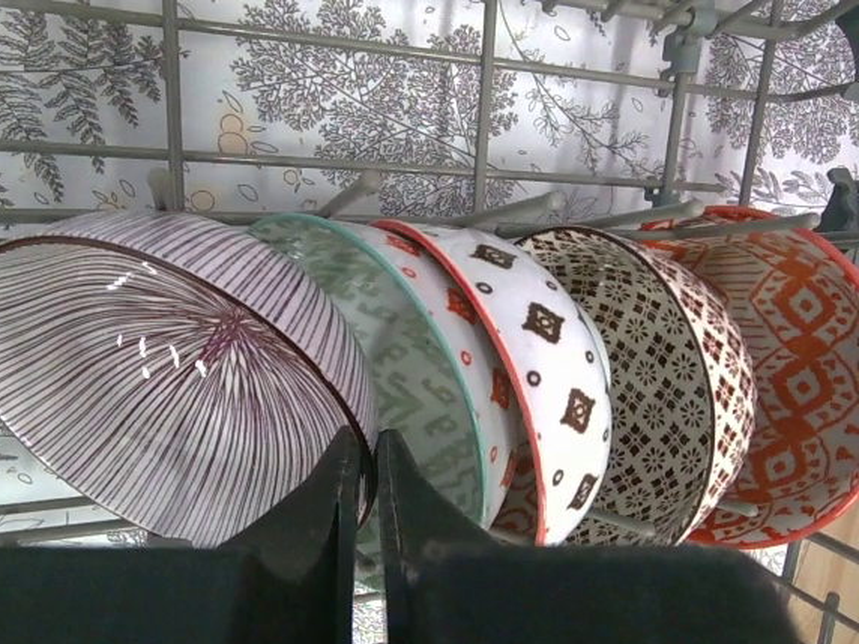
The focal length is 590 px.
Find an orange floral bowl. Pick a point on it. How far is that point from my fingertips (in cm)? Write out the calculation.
Where the fingertips would meet: at (367, 442), depth ≈ 14.9 cm
Orange floral bowl: at (787, 285), depth ≈ 21.0 cm
Forward = object depth − fingertip depth = 21.0 − 14.9 = 6.1 cm
Right of the fingertips ≈ 15.1 cm
Down from the fingertips ≈ -4.9 cm
Straight-line distance = √(forward² + right² + down²) = √(6.1² + 15.1² + (-4.9)²) = 17.0 cm
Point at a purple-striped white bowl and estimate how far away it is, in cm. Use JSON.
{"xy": [159, 353], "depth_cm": 17.6}
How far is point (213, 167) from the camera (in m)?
0.22
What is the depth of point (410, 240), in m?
0.16
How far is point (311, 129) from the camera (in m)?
0.23
